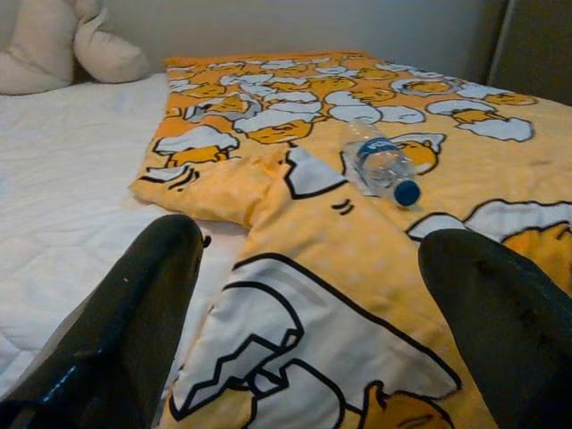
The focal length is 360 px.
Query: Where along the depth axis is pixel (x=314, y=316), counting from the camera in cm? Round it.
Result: 33 cm
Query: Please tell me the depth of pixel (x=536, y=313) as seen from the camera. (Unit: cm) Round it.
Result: 6 cm
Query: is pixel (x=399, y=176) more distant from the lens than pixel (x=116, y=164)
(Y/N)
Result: N
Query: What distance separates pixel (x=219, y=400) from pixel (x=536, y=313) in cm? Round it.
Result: 30 cm
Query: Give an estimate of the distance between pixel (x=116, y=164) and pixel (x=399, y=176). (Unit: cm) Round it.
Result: 45 cm
